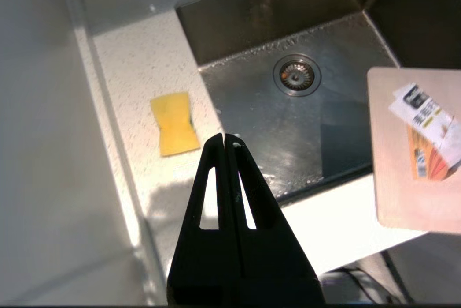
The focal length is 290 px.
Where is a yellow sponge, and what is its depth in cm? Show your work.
Position in the image: (170, 105)
Edges: (167, 95), (181, 152)
Span in the image = sqrt((181 - 167)^2 + (152 - 95)^2) = 59 px
Actual span: about 8.9 cm
Depth = focal length * actual span / span in the image = 290 * 8.9 / 59 = 43.7 cm
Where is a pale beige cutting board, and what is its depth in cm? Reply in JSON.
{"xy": [421, 204], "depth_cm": 39.1}
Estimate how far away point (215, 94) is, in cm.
69.9
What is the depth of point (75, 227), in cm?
23.9
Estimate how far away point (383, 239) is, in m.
0.385
